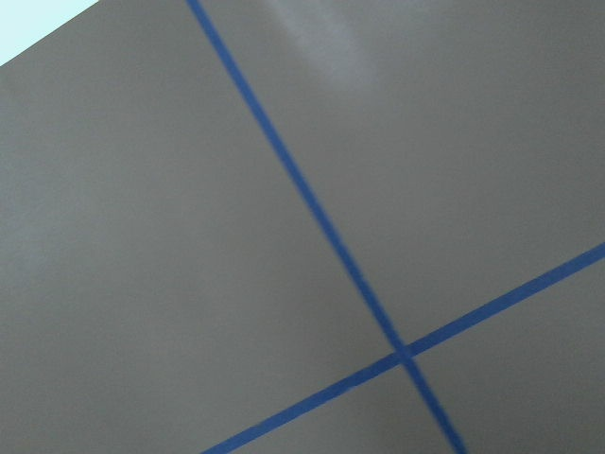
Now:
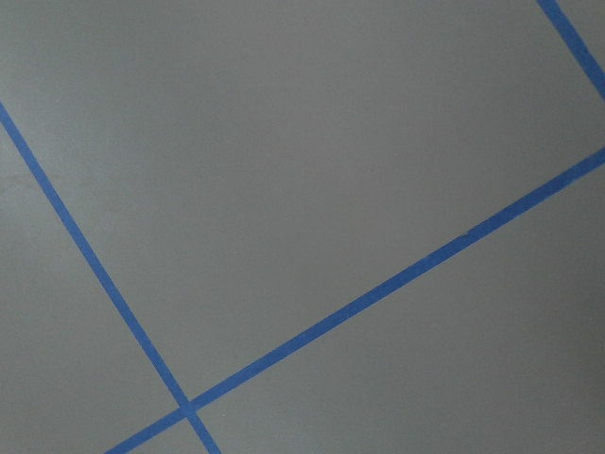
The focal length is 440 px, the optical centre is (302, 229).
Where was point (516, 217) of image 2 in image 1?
[272, 428]
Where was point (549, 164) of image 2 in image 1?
[302, 385]
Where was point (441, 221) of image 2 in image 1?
[209, 424]
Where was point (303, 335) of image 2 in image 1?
out of view
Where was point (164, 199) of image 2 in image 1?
out of view
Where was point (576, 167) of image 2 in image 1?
[324, 391]
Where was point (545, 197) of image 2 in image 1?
[297, 414]
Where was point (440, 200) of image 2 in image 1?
[209, 403]
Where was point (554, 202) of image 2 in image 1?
[304, 420]
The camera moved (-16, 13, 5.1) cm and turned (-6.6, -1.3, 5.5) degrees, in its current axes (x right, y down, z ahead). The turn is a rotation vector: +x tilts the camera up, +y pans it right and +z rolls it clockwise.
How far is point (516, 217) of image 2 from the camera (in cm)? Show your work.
In image 1: (272, 428)
Lens distortion: small
Without the rotation = (272, 428) rotated by (6.6, 1.3, -5.5) degrees = (299, 371)
Shift in x = 299 − 516 = -217 px
Pixels from centre = 299 − 302 = -3 px
Depth = (focal length × move right − pixels from centre × move ahead) / shift = (440 × (-16) − (-3) × 5.1) / (-217) = (-7040 − (-15.3)) / (-217) = -7024.7 / (-217) = 32.4 cm
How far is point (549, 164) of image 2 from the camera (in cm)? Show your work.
In image 1: (302, 385)
Lens distortion: small
Without the rotation = (302, 385) rotated by (6.6, 1.3, -5.5) degrees = (324, 329)
Shift in x = 324 − 549 = -225 px
Pixels from centre = 324 − 302 = 22 px
Depth = (focal length × move right − pixels from centre × move ahead) / shift = (440 × (-16) − 22 × 5.1) / (-225) = (-7040 − 112.2) / (-225) = -7152.2 / (-225) = 31.8 cm
